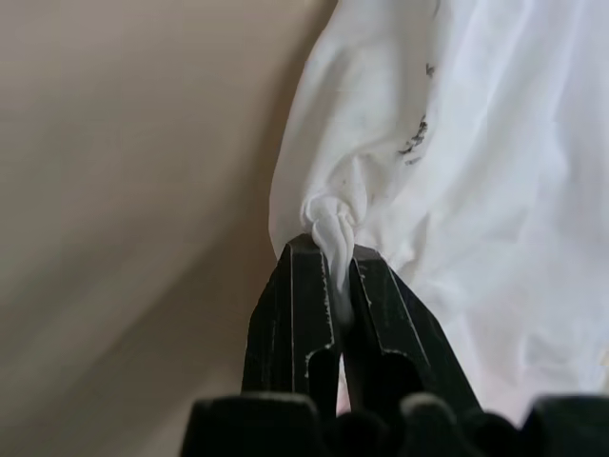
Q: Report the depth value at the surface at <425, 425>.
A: That's 5.2 cm.
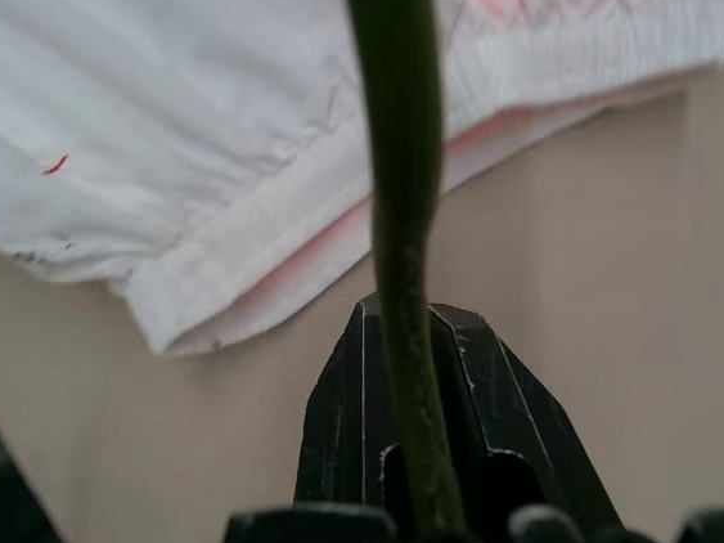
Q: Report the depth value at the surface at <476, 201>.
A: That's 19.4 cm.
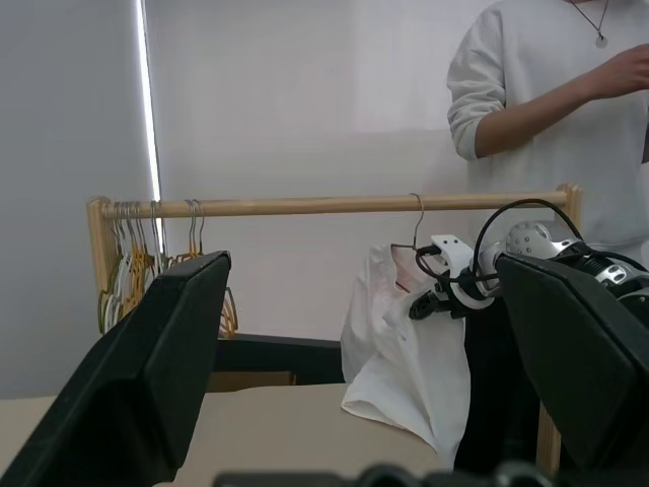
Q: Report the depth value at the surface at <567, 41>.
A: That's 83.2 cm.
